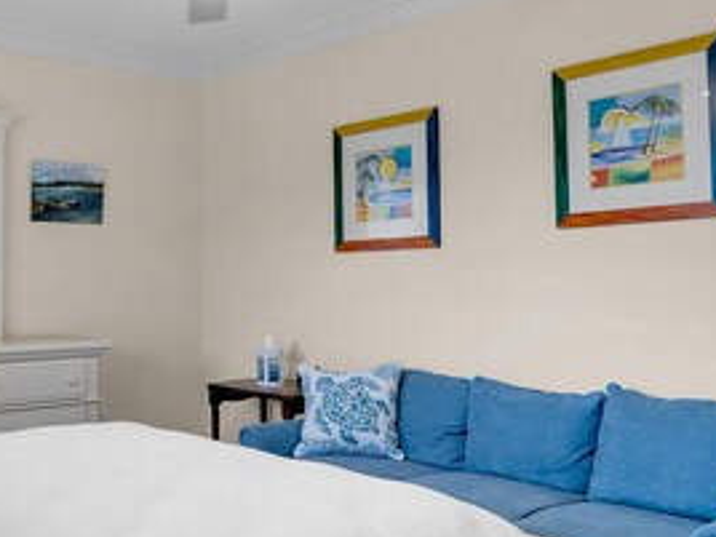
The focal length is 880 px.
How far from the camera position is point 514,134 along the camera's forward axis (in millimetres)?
3734

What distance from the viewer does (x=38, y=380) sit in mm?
3753

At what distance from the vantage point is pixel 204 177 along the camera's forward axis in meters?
5.00

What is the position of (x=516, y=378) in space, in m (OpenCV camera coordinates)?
(0.61, 0.44, 3.70)

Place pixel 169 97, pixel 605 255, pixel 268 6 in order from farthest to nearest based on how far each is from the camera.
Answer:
pixel 169 97, pixel 268 6, pixel 605 255

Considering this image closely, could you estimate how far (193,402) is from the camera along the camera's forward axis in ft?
16.1

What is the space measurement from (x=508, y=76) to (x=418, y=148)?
51 cm

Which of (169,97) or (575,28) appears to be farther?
(169,97)

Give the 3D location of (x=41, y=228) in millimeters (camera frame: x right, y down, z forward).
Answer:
(-1606, -206, 4254)

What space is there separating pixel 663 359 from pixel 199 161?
275cm

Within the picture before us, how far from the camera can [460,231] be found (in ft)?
12.8

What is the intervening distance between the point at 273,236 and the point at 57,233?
1129 mm

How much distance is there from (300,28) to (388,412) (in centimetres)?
197

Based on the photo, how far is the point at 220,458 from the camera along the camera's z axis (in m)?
2.28

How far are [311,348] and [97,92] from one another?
176cm

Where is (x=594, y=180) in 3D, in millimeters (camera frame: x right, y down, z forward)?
(853, -327, 3500)

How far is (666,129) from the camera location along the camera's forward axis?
3327 millimetres

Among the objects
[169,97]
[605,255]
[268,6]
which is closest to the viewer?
[605,255]

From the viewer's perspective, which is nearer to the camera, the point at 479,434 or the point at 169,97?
the point at 479,434

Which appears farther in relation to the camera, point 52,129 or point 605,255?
point 52,129

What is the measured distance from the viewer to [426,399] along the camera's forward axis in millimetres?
3707

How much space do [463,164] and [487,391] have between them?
98 cm

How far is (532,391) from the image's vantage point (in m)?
3.51
